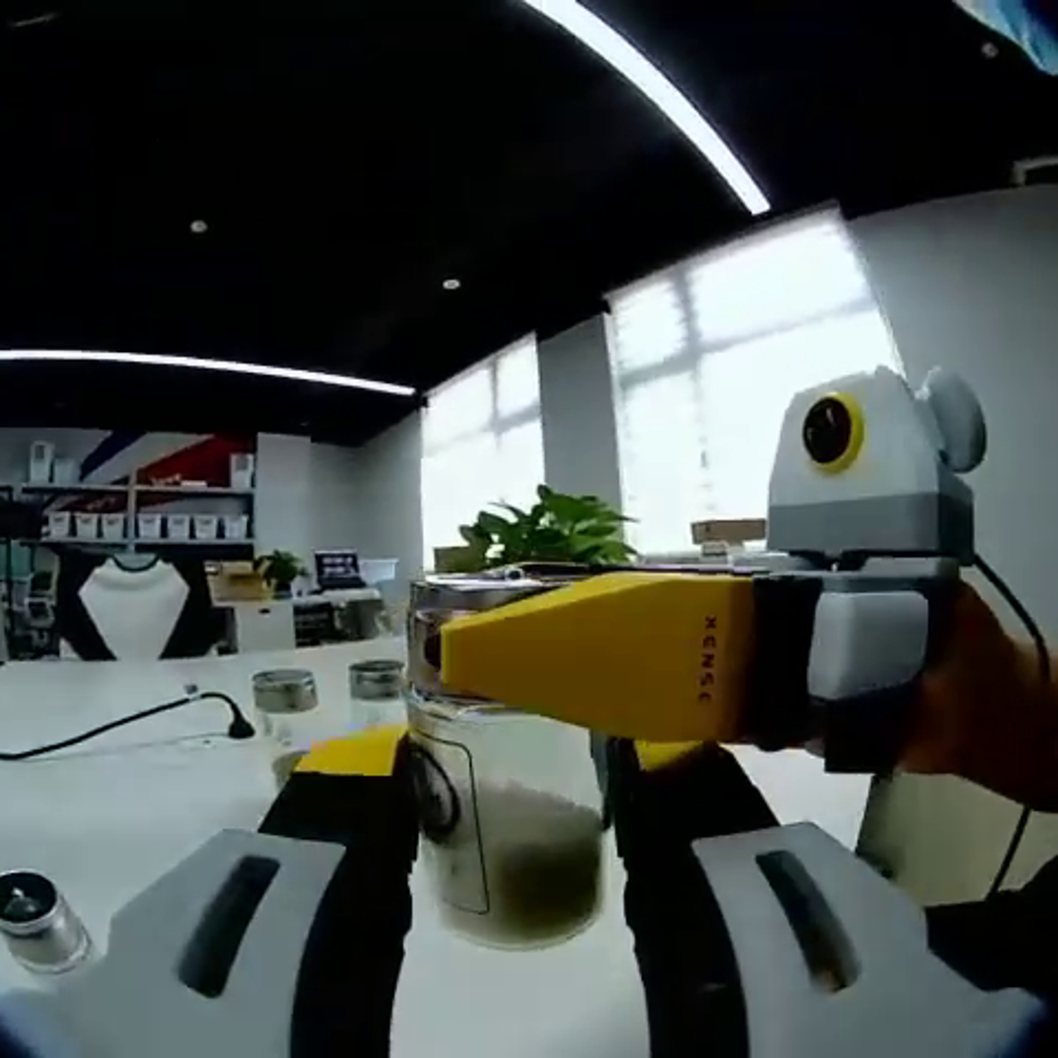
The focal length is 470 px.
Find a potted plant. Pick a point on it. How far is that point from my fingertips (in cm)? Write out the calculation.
Where the fingertips would meet: pixel (509, 704), depth ≈ 12.4 cm
Potted plant: pixel (565, 527), depth ≈ 99.6 cm
Ahead = object depth - fingertip depth = 99.6 - 12.4 = 87.2 cm
Right of the fingertips ≈ 10.2 cm
Down from the fingertips ≈ -4.6 cm
Straight-line distance = sqrt(ahead^2 + right^2 + down^2) = sqrt(87.2^2 + 10.2^2 + (-4.6)^2) = 87.9 cm
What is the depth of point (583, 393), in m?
3.04
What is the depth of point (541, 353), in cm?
333.8
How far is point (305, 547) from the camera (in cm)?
492.9
